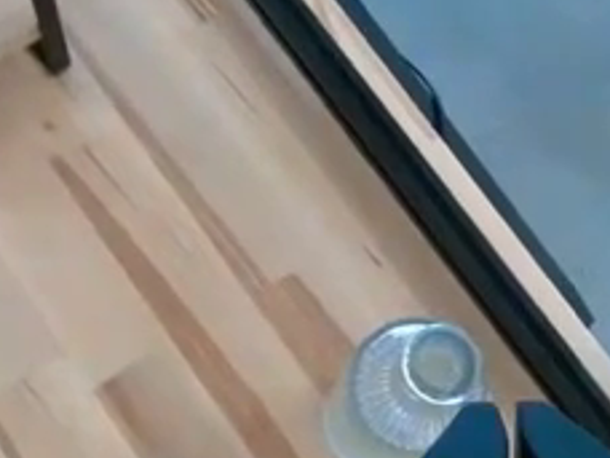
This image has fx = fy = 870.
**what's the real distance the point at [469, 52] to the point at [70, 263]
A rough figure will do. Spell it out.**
one hundred twenty-three centimetres

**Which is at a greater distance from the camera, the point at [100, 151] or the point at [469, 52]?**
the point at [469, 52]

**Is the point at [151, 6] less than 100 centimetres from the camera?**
yes

